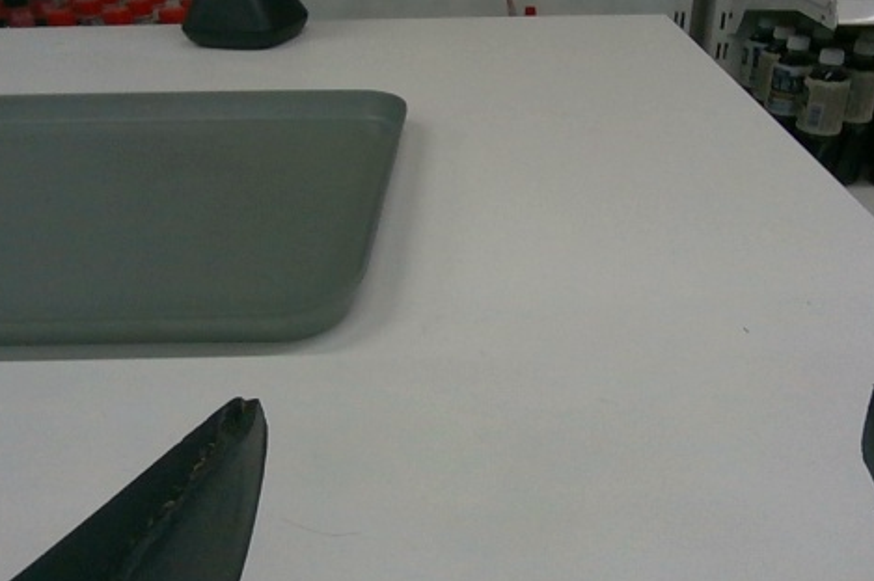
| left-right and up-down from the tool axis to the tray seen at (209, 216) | left: 157 millimeters, down: 106 millimeters |
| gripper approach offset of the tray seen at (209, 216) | 256 millimeters |
